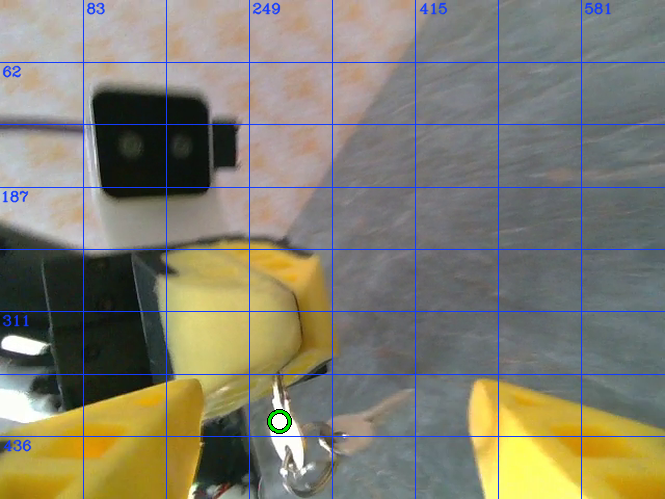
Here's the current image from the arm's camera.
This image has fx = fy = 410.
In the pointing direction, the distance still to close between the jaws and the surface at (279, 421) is 17 mm.
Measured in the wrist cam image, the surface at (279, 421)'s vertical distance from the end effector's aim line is 27 mm down.
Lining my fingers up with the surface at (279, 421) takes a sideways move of 17 mm left.
